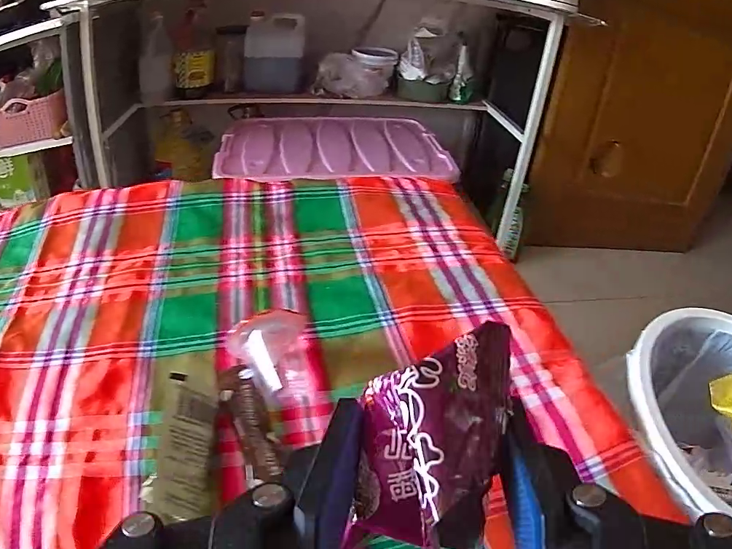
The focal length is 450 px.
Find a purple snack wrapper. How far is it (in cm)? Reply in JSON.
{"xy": [434, 419], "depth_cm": 9.2}
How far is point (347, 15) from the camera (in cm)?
107.0
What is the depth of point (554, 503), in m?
0.07
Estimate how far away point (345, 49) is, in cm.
112.9
